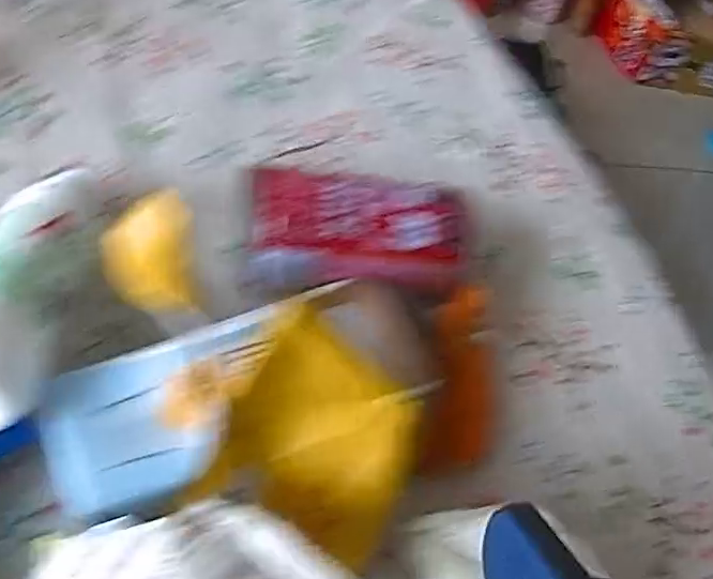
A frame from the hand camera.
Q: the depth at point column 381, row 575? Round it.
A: The z-distance from the camera to point column 381, row 575 is 0.20 m.
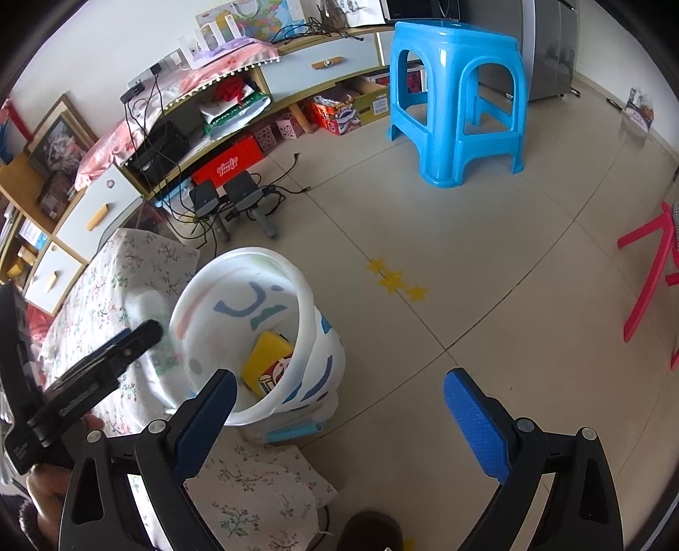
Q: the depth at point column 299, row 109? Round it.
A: The z-distance from the camera to point column 299, row 109 is 0.81 m.
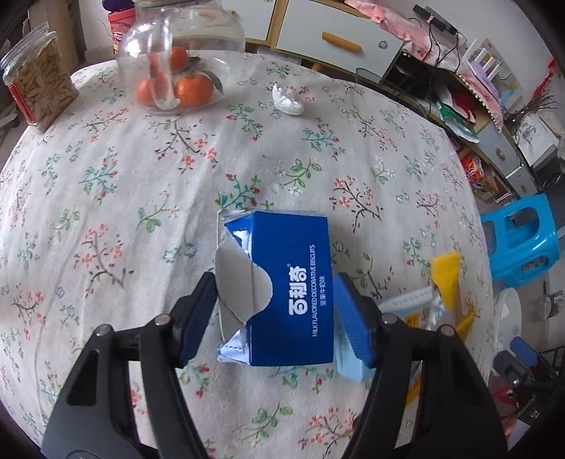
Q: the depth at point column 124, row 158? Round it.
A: The z-distance from the camera to point column 124, row 158 is 0.15 m.
